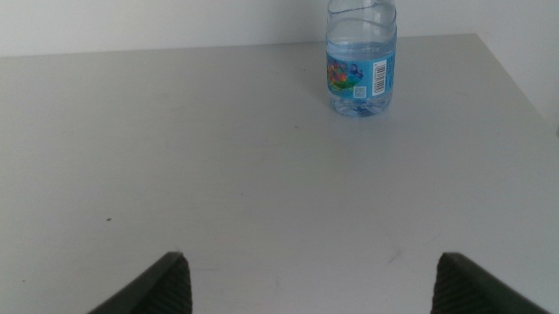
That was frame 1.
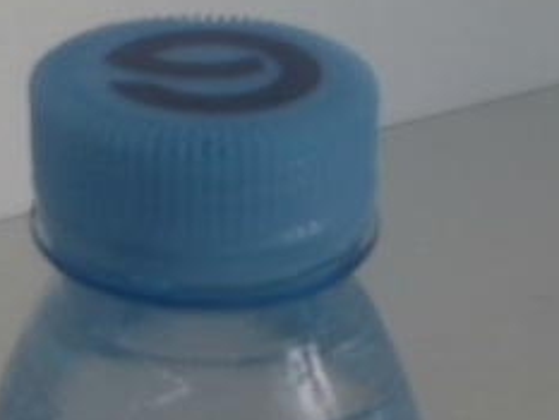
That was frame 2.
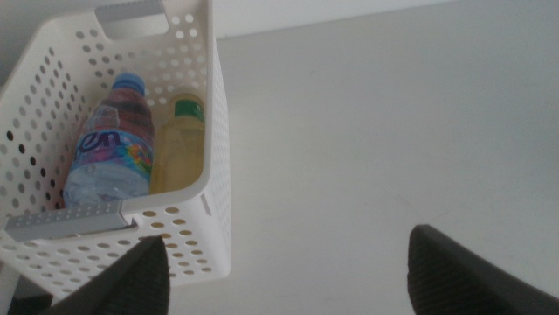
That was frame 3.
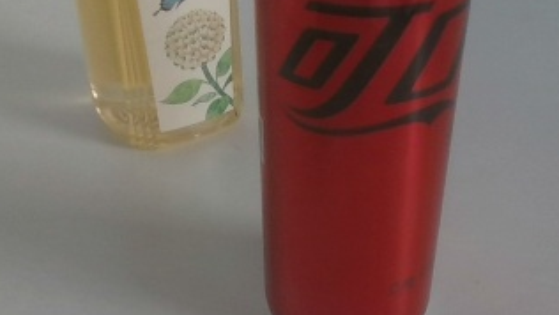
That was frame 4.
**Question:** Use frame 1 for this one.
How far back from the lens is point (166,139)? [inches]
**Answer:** Approx. 17.5 in.

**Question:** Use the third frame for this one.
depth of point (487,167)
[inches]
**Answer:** Approx. 15.8 in.

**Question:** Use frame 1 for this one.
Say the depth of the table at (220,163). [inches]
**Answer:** Approx. 16.1 in.

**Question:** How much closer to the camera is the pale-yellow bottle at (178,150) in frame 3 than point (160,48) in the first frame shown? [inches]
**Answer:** 9.2 in.

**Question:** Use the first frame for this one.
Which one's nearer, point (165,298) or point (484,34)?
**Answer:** Point (165,298).

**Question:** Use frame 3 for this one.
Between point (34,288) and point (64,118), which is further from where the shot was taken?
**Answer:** Point (64,118).

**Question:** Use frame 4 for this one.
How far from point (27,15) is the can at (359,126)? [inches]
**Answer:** Approx. 13.4 in.

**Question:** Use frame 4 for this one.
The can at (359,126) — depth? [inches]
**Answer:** Approx. 8.1 in.

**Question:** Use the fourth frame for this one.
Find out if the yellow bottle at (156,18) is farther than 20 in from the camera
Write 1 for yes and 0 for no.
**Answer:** 0

